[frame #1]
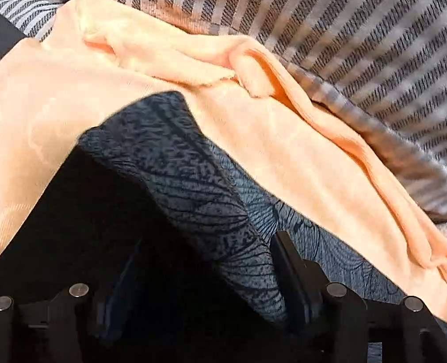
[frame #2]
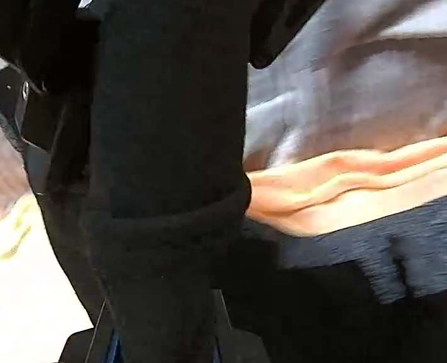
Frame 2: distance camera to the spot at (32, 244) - 12.5 inches.
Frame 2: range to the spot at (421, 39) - 10.2 inches.
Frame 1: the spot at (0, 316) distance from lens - 1.9 inches.
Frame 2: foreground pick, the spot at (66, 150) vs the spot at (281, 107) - The spot at (66, 150).
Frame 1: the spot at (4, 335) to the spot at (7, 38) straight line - 10.8 inches.
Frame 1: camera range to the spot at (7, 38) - 7.0 inches.
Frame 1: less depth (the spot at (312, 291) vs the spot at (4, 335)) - The spot at (4, 335).
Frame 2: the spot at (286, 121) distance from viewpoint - 11.9 inches.
